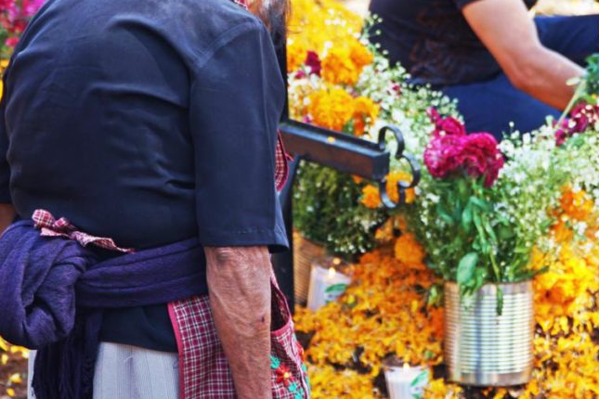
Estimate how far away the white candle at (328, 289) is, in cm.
376.6
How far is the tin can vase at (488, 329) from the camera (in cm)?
343.4
